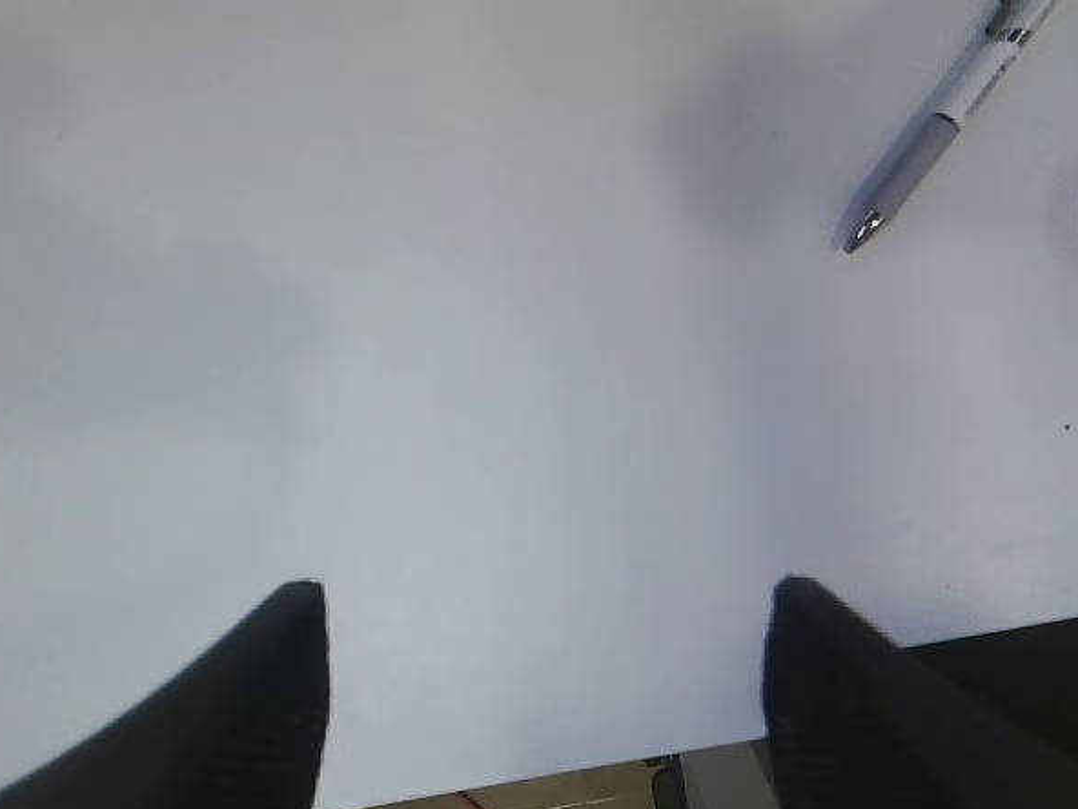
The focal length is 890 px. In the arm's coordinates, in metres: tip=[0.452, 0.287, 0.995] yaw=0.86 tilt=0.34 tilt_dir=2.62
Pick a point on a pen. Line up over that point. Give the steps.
Pen: pixel (922, 155)
Going straight down, the gripper lands at: (575, 471)
Offset right in the image ≈ 0.120 m
Offset up in the image ≈ 0.115 m
Image right, in the arm's axes = (cos(yaw), sin(yaw)) = (cos(0.86), sin(0.86)) = (0.652, 0.758)
Image up, in the arm's axes = (-sin(yaw), cos(yaw)) = (-0.758, 0.652)
Move = offset right * image right + offset up * image up = 0.120 * (0.652, 0.758) + 0.115 * (-0.758, 0.652) = (-0.009, 0.166) m
Goal = tip + move = (0.452, 0.287) + (-0.009, 0.166) = (0.443, 0.453) m
Length of the move = sqrt((-0.009)^2 + 0.166^2) = 0.166 m
Lined up already (within 0.02 m)? 0.166 >= 0.02, so no
